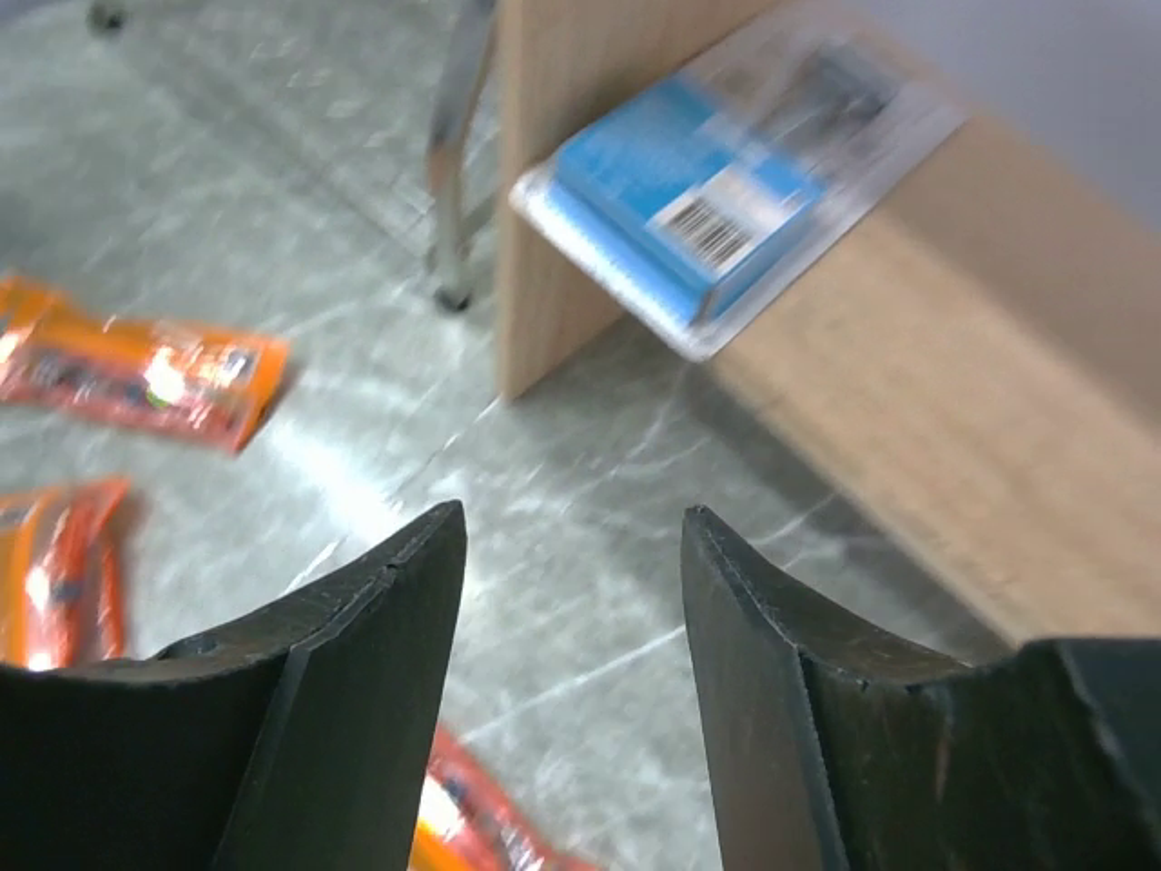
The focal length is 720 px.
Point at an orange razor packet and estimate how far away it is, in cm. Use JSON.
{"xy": [200, 381], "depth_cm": 43.6}
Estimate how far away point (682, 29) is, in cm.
30.0
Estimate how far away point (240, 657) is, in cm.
7.1
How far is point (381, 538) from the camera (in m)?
0.432
